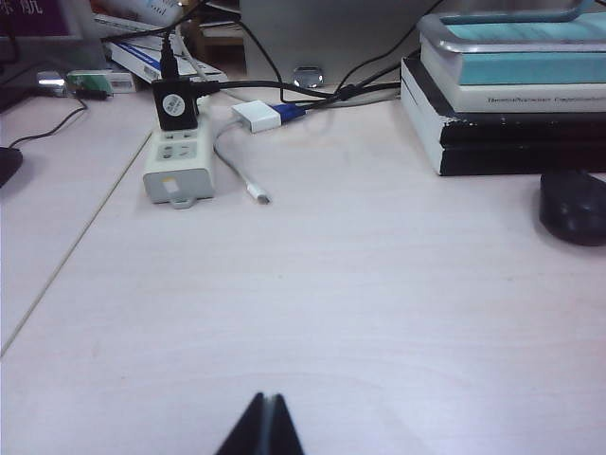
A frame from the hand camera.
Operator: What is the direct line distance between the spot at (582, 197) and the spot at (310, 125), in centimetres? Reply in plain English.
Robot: roughly 29.6 centimetres
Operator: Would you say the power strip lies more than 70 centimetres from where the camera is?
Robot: no
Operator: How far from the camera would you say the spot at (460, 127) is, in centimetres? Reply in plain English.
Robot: 39.6 centimetres.
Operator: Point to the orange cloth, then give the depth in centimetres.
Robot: I'd need a view that shows the orange cloth, and this one doesn't.
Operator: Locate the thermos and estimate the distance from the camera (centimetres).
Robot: I can't see the thermos here.
